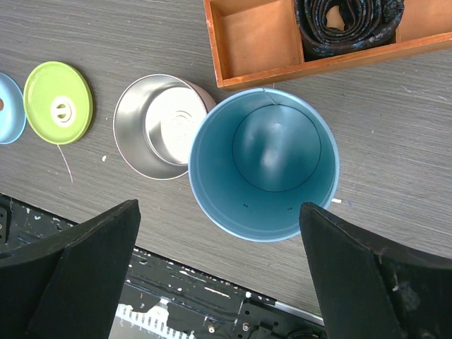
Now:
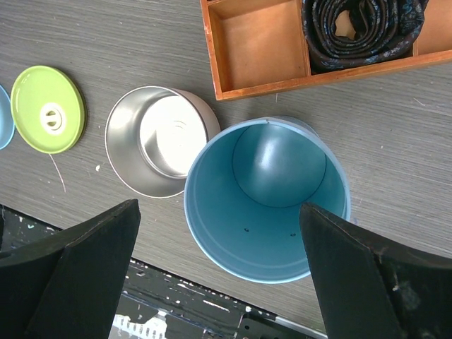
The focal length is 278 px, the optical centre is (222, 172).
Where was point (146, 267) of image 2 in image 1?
[149, 255]
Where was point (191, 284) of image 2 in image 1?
[193, 271]
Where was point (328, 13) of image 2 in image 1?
[318, 6]
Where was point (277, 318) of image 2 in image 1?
[277, 303]
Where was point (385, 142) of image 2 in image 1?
[376, 127]
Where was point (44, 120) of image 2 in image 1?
[54, 113]
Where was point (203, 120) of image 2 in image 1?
[206, 106]
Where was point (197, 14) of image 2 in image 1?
[200, 12]
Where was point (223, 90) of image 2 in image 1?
[224, 78]
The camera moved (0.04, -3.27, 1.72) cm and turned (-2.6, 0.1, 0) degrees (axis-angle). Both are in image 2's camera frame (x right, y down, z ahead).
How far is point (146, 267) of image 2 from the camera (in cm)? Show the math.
In image 1: (149, 255)
Lens distortion: small
Without the rotation = (149, 255) rotated by (2.6, -0.1, 0) degrees = (149, 241)
Disparity in y = 241 - 267 = -26 px
Pixels from centre = 241 - 172 = 69 px
Depth = (focal length × move down - pixels from centre × move ahead) / disparity = (278 × (-3.27) - 69 × 1.72) / (-26) = (-909.06 - 118.68) / (-26) = -1027.74 / (-26) = 39.5 cm
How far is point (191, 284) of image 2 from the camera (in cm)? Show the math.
In image 1: (193, 271)
Lens distortion: small
Without the rotation = (193, 271) rotated by (2.6, -0.1, 0) degrees = (193, 257)
Disparity in y = 257 - 284 = -27 px
Pixels from centre = 257 - 172 = 85 px
Depth = (focal length × move down - pixels from centre × move ahead) / disparity = (278 × (-3.27) - 85 × 1.72) / (-27) = (-909.06 - 146.2) / (-27) = -1055.26 / (-27) = 39.1 cm
